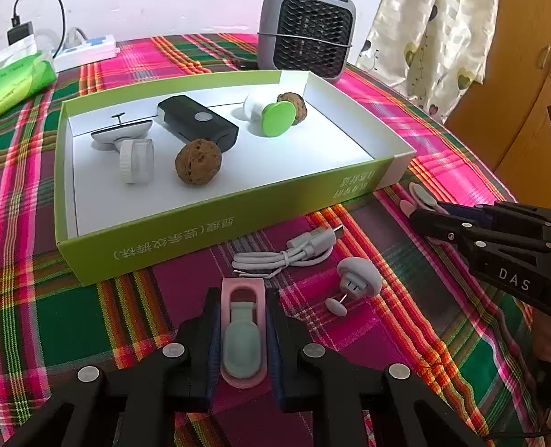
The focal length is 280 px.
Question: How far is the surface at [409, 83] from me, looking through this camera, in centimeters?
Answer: Approx. 70.3 cm.

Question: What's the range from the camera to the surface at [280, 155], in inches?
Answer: Approx. 8.1 in.

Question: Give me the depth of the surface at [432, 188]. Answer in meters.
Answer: Approx. 0.237 m.

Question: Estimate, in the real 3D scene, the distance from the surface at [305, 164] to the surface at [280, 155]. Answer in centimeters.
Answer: Approx. 2.0 cm.

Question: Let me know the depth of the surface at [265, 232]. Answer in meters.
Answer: Approx. 0.158 m.

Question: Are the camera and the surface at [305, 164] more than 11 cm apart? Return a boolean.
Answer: True

